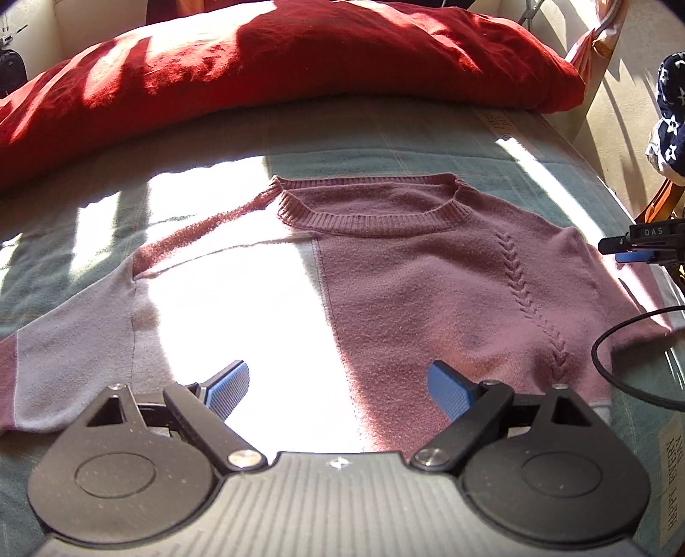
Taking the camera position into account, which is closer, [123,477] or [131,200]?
[123,477]

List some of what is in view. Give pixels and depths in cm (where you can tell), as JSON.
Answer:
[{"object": "big red duvet", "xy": [278, 64], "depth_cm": 36.7}, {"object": "black cable", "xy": [596, 356]}]

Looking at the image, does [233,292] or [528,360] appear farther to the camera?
[233,292]

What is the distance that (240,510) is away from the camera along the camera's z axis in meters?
0.04

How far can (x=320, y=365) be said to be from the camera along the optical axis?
0.716 feet

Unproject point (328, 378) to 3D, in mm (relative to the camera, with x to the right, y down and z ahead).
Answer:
(-8, 61, 213)

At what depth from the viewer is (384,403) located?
20.1 cm

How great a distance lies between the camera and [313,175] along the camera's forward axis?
13.29 inches

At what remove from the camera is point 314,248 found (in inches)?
10.72

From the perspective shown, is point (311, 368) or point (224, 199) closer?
point (311, 368)

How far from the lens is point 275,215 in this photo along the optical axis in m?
0.29

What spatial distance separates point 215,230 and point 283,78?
0.892 ft

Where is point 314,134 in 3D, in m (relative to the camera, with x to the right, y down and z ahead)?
(-0.033, -0.206, 0.386)

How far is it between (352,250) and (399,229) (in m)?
0.05

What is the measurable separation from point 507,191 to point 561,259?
0.12 m

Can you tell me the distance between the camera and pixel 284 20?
1.262ft

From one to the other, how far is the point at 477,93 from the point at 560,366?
501 millimetres

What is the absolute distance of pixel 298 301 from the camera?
24.5 centimetres
